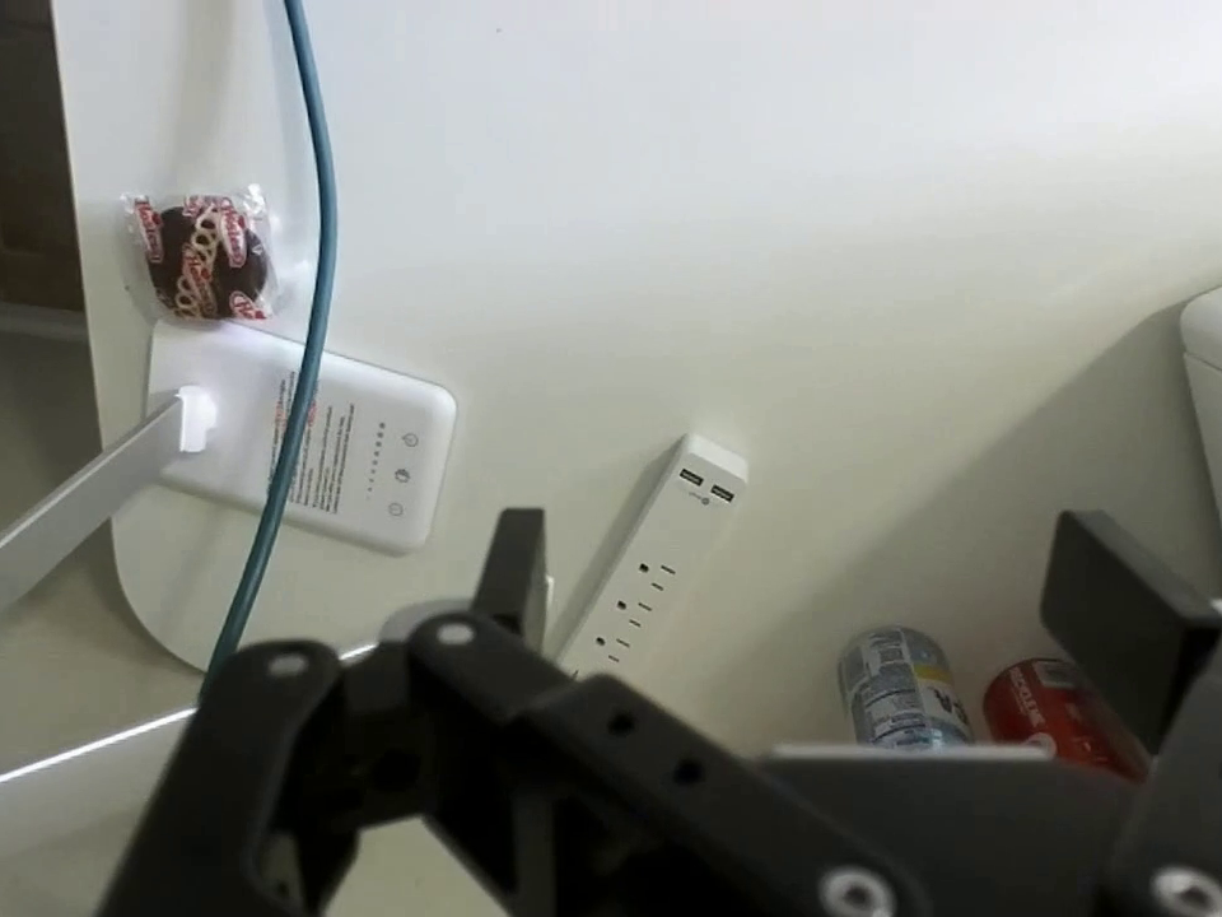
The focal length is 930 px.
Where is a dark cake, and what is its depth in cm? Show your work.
Location: (204, 263)
Edges: (143, 261), (269, 255)
Size in the image = sqrt((269 - 143)**2 + (261 - 255)**2) = 126 px
Real size ~ 7.0 cm
Distance = focal length * real size / size in the image = 930 * 7.0 / 126 = 51.7 cm
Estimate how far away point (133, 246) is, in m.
0.54
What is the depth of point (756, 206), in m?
0.48
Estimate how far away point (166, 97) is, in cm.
50.3
